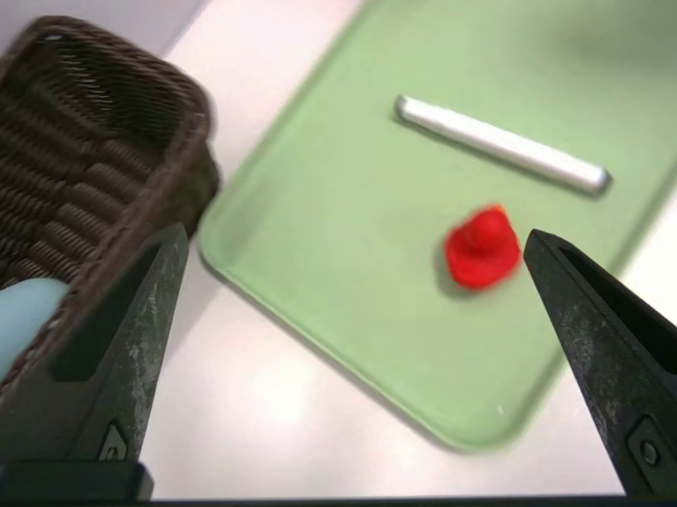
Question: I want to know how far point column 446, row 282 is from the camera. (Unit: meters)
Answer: roughly 0.303 meters

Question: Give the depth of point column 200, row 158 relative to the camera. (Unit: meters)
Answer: roughly 0.301 meters

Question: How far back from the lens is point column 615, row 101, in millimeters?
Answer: roughly 308 millimeters

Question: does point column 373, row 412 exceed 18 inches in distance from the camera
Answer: no

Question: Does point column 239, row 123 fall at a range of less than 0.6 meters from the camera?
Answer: yes

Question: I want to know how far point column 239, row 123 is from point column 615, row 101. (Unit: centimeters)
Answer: roughly 28.5 centimeters

